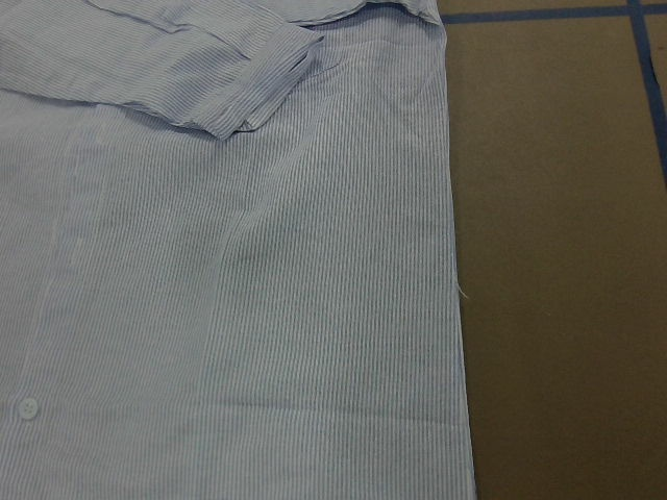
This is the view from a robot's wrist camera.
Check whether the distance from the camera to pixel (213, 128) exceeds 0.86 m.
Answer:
no
